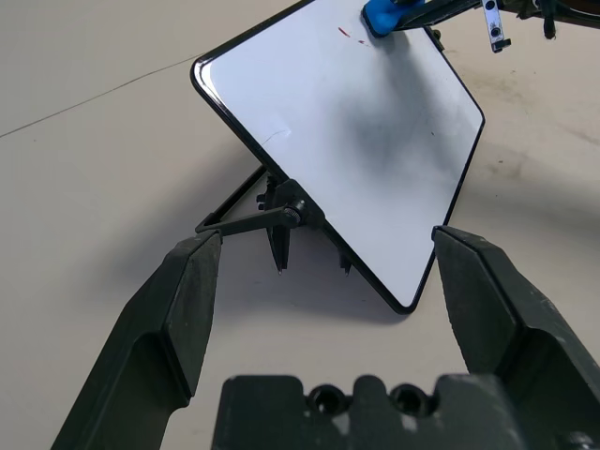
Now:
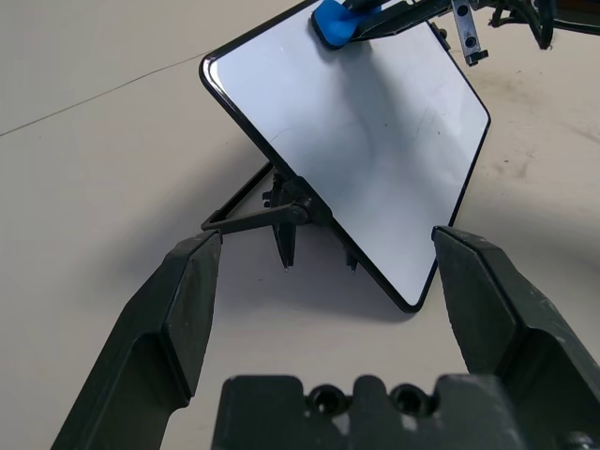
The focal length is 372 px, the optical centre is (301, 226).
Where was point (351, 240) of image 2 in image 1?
[344, 242]
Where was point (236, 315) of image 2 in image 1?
[230, 318]
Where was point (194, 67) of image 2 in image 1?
[187, 69]
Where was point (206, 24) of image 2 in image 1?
[202, 26]
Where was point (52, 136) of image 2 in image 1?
[46, 139]
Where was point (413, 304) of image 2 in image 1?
[407, 305]
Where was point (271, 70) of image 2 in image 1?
[263, 73]
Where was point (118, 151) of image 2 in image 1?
[113, 154]
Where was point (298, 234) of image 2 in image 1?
[292, 237]
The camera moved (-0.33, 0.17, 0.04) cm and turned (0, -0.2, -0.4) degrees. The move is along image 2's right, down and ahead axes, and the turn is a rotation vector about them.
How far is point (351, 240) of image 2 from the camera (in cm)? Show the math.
In image 1: (344, 242)
Lens distortion: small
Corrected for the turn = (344, 242) rotated by (0, 0.2, 0.4) degrees = (345, 242)
Shift in x = 345 - 351 = -6 px, too small to triangulate
Estimated depth ≈ 22.4 cm
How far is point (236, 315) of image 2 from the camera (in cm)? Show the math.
In image 1: (230, 318)
Lens distortion: small
Corrected for the turn = (230, 318) rotated by (0, 0.2, 0.4) degrees = (231, 317)
Shift in x = 231 - 236 = -5 px, too small to triangulate
Estimated depth ≈ 23.5 cm
